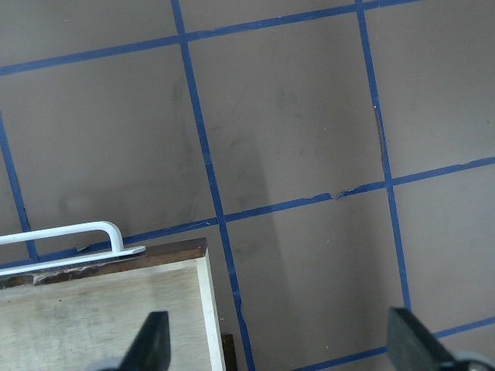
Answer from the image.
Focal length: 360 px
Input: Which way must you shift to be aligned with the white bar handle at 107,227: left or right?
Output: Left.
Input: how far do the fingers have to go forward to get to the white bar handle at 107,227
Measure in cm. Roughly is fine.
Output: 17 cm.
